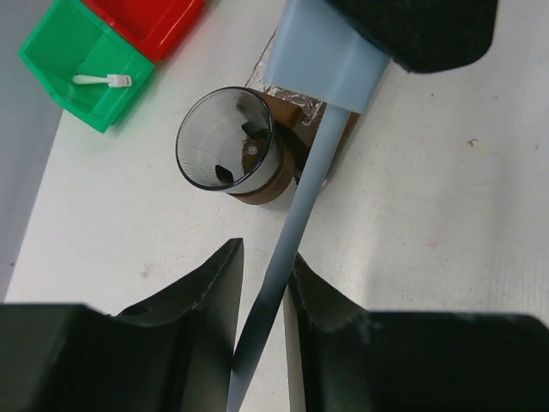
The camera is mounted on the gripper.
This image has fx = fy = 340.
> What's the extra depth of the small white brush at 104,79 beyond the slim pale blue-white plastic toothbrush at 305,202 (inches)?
Estimated 13.7 in.
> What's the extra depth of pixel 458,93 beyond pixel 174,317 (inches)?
Estimated 10.0 in.
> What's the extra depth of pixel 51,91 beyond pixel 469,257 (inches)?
Estimated 5.7 in.
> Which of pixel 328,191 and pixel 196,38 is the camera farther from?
The more distant is pixel 196,38.
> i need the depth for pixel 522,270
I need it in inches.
About 10.9 in from the camera.
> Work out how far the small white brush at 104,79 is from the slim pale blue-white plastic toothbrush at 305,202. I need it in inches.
It comes to 18.0 in.
